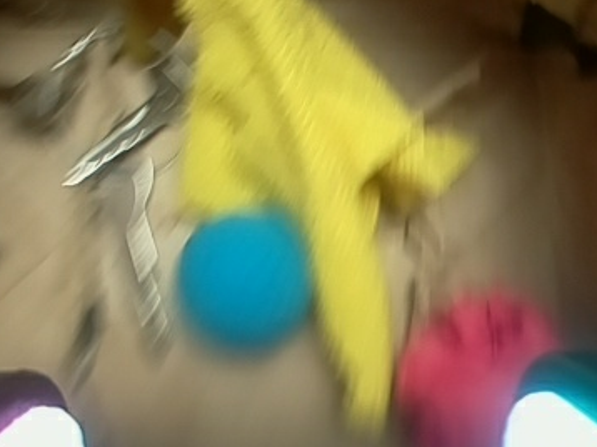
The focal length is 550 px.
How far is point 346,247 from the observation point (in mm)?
150

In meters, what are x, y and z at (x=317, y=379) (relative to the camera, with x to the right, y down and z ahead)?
(0.006, 0.048, 0.170)

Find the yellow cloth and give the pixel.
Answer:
(267, 114)

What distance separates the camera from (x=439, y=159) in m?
0.173

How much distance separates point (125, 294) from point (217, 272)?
0.037 m

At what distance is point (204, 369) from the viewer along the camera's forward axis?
168 millimetres

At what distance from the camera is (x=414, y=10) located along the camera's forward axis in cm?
18.1

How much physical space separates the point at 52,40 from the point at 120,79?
0.028 metres

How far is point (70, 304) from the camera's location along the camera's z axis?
0.168 meters

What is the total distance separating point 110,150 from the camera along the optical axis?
0.578 feet

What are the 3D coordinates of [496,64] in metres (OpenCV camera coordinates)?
(0.065, -0.052, 0.180)

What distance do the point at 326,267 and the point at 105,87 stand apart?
9.6 centimetres

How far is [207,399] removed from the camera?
167mm

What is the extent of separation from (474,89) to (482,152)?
0.021 metres

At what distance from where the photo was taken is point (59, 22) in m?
0.182
